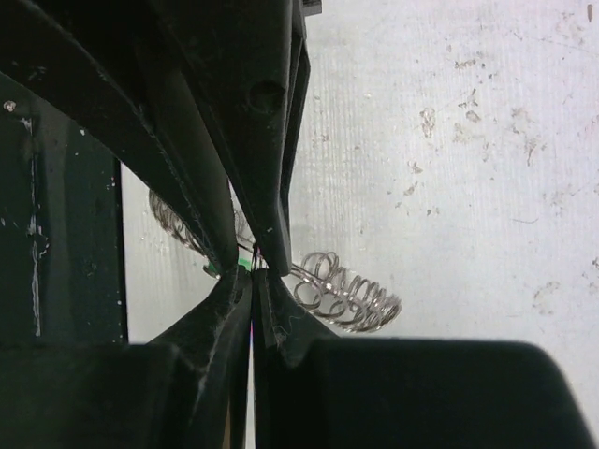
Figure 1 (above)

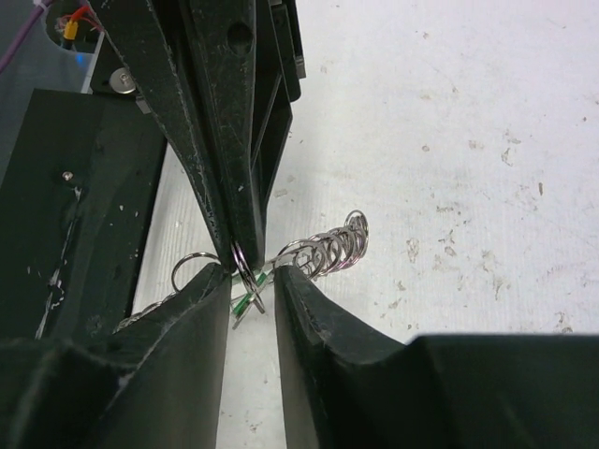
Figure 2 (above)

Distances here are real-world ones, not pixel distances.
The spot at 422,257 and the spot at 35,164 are 35.2 centimeters apart.
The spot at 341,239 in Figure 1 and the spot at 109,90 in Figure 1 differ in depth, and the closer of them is the spot at 109,90 in Figure 1.
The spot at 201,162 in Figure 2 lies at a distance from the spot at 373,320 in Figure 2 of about 24.1 centimeters.
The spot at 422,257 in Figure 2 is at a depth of 35.8 centimeters.
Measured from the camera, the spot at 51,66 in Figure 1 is 6.9 centimeters away.
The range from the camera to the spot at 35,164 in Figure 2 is 34.2 centimeters.
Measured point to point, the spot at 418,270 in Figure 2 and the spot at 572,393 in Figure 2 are 33.1 centimeters apart.
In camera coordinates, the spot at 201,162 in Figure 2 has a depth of 13.6 centimeters.
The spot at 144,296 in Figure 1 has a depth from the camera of 28.9 centimeters.
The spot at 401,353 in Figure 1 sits 3.5 centimeters from the camera.
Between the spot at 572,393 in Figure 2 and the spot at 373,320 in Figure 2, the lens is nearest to the spot at 572,393 in Figure 2.
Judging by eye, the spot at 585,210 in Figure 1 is 31.0 centimeters from the camera.
